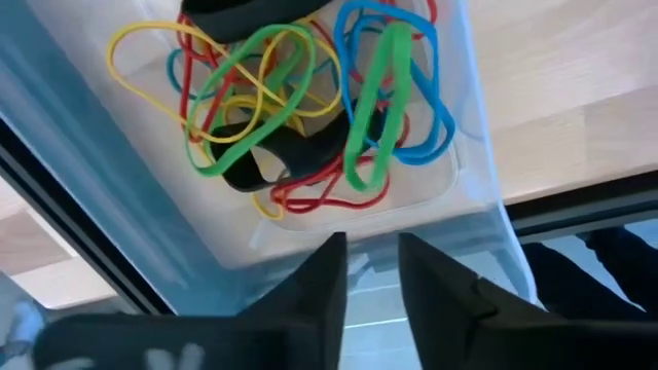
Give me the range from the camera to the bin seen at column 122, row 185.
Approx. 0.187 meters.

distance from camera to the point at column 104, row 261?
Approx. 0.211 meters.

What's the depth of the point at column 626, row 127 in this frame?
Approx. 0.157 meters.

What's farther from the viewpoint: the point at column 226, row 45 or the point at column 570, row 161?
The point at column 570, row 161.

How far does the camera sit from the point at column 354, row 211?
Approx. 0.199 meters.

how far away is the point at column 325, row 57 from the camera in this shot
Approx. 0.141 meters.

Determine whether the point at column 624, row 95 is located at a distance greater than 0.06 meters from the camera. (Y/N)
Y.

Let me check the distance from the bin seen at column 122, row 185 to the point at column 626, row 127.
Approx. 0.262 meters.

